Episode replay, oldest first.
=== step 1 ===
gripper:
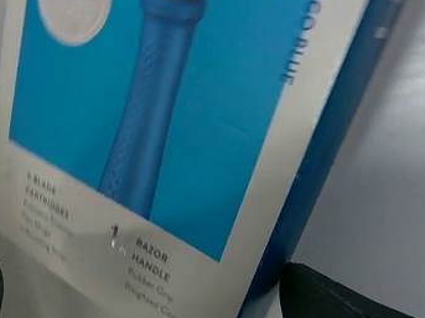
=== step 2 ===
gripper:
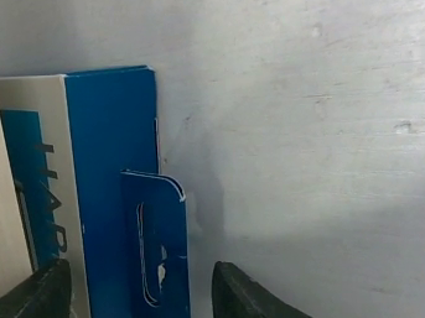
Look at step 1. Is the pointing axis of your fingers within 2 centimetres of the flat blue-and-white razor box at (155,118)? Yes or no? No
